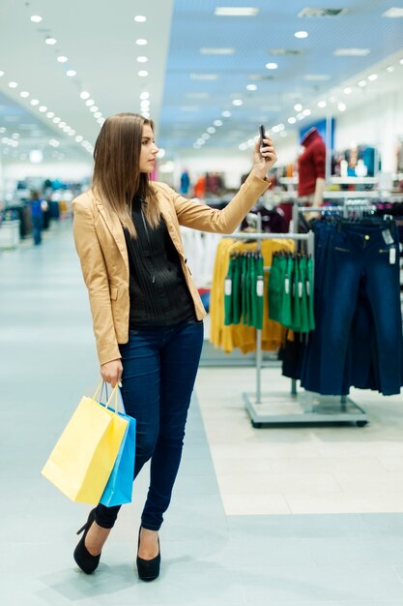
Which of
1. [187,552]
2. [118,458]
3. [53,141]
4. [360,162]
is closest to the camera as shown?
[118,458]

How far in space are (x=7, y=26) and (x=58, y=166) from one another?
141 ft

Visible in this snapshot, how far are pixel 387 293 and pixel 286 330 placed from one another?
655 mm

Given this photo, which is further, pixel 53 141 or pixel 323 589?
pixel 53 141

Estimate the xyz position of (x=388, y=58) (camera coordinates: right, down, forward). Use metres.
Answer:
(3.10, -4.05, 13.43)

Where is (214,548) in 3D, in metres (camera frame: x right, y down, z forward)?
(0.05, 0.92, 3.03)

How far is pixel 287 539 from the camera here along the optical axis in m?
3.10

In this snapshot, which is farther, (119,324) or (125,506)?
(125,506)

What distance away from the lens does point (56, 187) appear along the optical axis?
38281 millimetres

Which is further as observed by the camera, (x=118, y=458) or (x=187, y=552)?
(x=187, y=552)

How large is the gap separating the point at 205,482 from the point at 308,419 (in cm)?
106

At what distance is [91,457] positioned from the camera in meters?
2.50

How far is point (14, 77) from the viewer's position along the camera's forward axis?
1603 centimetres

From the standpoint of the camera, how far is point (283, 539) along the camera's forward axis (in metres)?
3.10

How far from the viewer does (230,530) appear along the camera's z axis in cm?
319

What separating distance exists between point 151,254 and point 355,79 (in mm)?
14462

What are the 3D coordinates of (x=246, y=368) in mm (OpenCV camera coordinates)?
(347, 499, 6188)

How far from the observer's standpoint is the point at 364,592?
8.82ft

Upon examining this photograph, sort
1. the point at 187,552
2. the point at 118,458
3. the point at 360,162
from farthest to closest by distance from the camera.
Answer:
the point at 360,162 > the point at 187,552 > the point at 118,458

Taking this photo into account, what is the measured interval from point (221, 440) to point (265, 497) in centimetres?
84

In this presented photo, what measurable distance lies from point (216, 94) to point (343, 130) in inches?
208

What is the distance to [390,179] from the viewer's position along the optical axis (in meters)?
9.16

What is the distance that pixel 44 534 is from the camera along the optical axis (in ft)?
10.3
